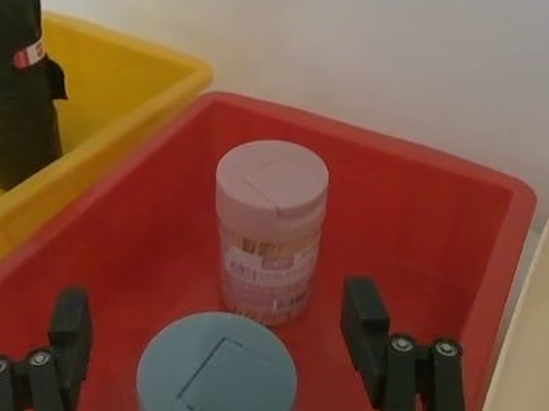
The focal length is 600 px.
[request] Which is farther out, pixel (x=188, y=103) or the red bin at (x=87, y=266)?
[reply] Pixel (x=188, y=103)
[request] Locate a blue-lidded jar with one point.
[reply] (x=214, y=370)
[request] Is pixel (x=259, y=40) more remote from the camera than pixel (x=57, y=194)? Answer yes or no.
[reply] Yes
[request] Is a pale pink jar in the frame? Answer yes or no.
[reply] Yes
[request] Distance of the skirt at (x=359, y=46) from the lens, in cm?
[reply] Not in view
